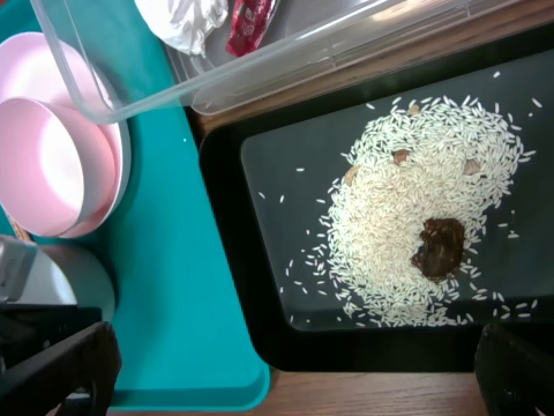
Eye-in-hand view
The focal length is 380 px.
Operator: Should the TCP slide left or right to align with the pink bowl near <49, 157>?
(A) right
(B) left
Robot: (B)
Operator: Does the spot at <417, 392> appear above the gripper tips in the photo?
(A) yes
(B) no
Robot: (B)
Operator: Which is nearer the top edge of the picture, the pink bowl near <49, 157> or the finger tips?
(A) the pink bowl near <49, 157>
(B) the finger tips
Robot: (A)
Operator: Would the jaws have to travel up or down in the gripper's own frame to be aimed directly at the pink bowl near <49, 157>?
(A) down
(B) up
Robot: (A)
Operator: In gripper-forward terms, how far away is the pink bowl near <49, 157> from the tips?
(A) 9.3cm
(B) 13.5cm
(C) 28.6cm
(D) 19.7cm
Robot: (C)
